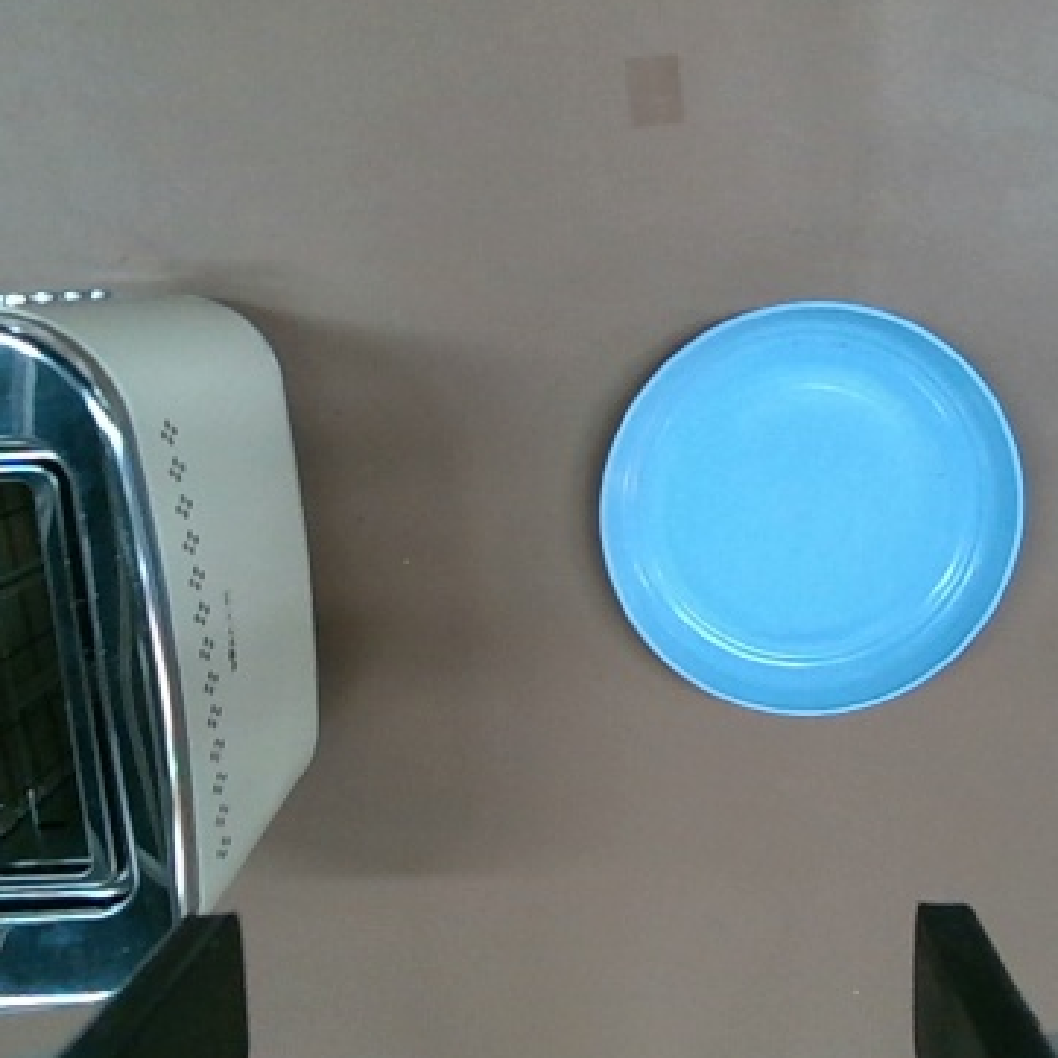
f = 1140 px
Would the blue plate near [813, 486] get closer to the centre if the camera's view shifted left? Answer: no
After exchanging the two side halves of this picture, would the right half contain the blue plate near [813, 486]? Answer: no
In a list sorted by increasing x-coordinate, would an object exactly at the image centre come before or after the toaster? Answer: after
A hand reaching in from which edge of the photo is more likely to knock the toaster, right or left? Answer: left
